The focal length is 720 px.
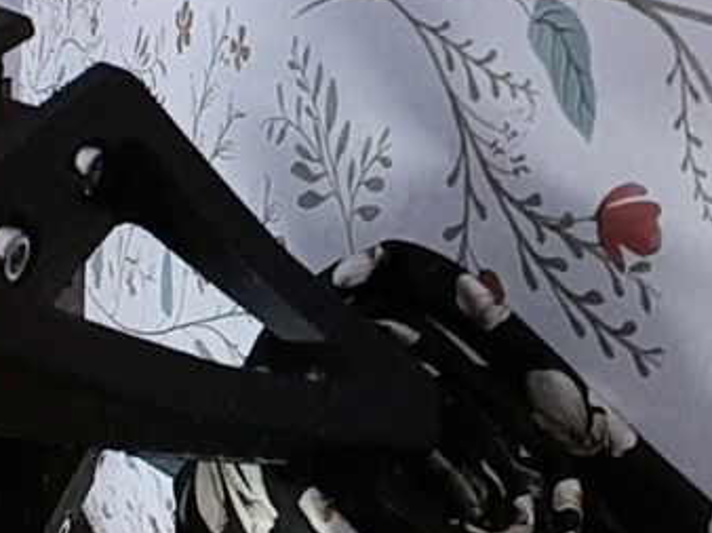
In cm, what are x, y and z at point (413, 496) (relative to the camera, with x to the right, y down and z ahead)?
(0.7, 3.1, 9.5)

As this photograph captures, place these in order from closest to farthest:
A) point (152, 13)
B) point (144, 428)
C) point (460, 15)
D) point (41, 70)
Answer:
point (144, 428)
point (460, 15)
point (152, 13)
point (41, 70)

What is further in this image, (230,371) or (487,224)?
(487,224)

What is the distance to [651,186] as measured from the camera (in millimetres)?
92

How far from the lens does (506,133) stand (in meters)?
0.113

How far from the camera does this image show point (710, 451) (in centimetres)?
8.9

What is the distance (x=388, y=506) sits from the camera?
0.093m

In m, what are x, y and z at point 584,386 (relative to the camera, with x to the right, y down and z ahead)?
(0.035, 0.019, 0.106)

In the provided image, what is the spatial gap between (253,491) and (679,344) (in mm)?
65

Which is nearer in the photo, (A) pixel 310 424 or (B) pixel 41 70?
(A) pixel 310 424

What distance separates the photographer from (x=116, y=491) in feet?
1.362

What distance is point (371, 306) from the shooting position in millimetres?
129

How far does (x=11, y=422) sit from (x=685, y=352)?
8.9 centimetres

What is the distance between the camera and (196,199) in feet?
0.367

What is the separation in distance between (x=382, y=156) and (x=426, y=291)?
31 mm

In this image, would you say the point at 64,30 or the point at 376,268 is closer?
the point at 376,268

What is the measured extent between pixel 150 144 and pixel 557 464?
8.1 cm

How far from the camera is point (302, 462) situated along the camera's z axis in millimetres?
97

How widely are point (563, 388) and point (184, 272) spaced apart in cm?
16.5

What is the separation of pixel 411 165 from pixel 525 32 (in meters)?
0.037

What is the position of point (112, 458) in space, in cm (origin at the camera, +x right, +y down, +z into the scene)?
(-14.7, 11.4, 40.5)

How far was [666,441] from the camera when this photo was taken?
0.095 meters

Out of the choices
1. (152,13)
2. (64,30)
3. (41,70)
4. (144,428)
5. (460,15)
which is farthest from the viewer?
(41,70)
